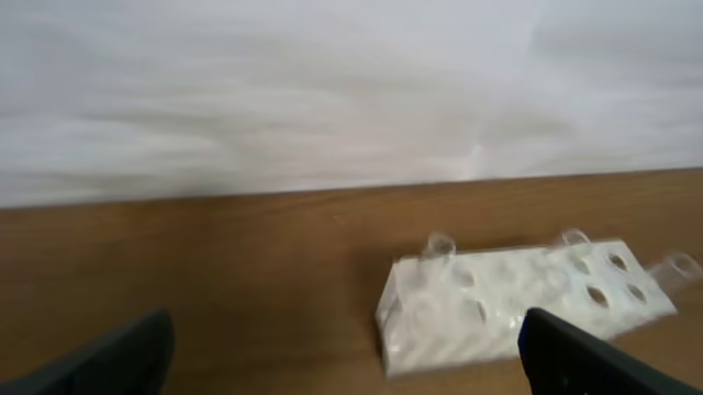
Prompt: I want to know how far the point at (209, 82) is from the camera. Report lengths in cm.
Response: That's 28.0 cm.

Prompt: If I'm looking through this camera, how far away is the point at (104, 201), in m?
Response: It's about 0.368 m away.

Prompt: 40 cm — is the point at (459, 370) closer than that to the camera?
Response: yes

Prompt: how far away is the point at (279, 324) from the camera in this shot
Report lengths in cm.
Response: Estimated at 30.0 cm.

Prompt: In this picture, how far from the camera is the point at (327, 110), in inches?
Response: 12.4 in or so.

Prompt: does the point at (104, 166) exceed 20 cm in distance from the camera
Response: yes

